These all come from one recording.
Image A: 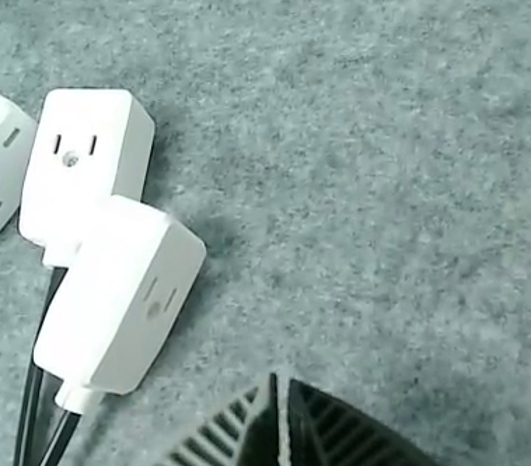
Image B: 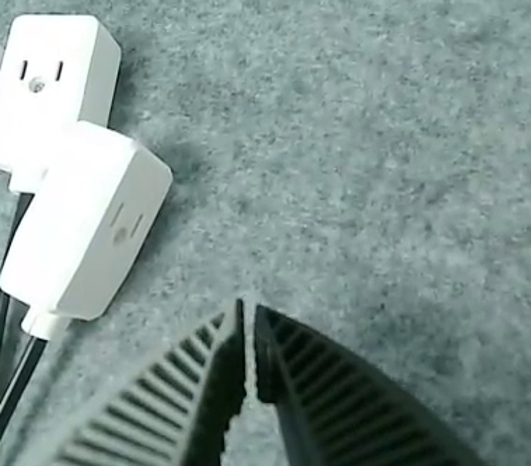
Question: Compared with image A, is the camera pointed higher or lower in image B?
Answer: Lower

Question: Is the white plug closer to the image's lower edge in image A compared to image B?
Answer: Yes

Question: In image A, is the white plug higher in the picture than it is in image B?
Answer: No

